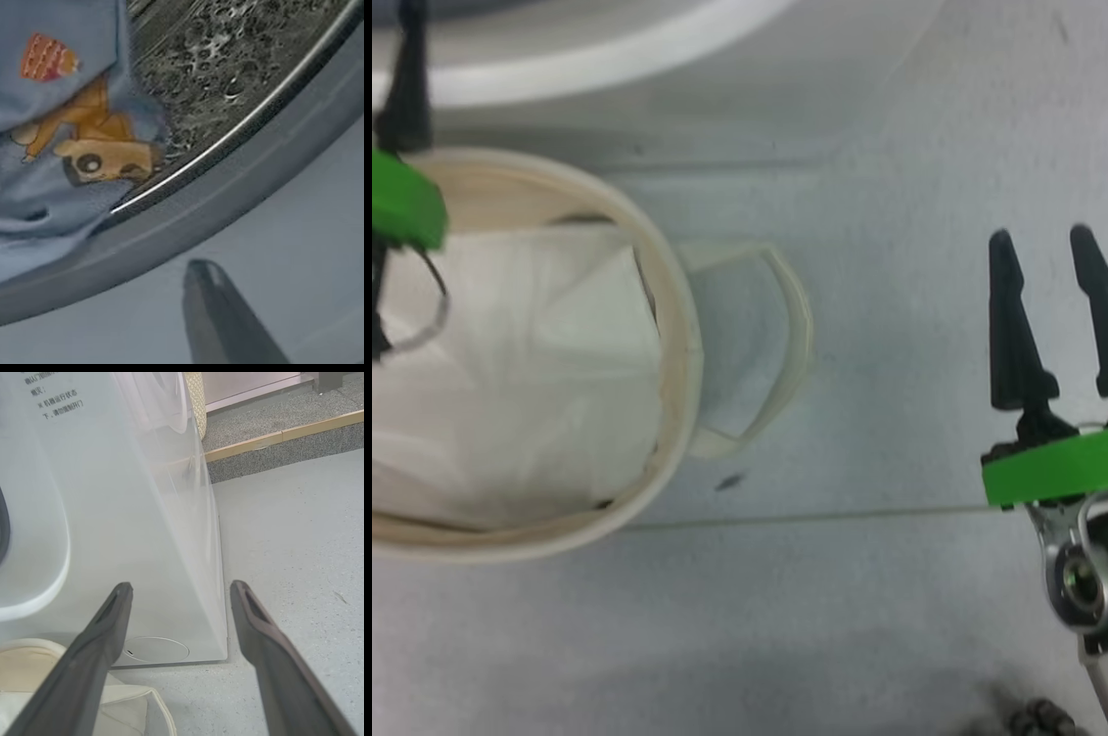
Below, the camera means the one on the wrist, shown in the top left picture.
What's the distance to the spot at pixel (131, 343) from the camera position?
~17.6 cm

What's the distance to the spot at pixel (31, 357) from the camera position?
~18.1 cm

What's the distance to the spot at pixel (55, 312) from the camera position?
~19.2 cm

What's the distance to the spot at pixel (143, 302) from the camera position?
~18.6 cm

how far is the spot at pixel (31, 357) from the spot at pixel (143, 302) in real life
~3.9 cm

